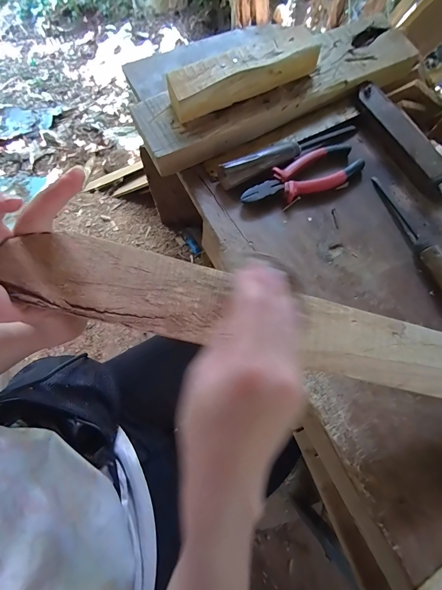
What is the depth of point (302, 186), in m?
0.419
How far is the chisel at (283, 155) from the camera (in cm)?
43.3
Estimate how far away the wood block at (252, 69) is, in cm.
41.8
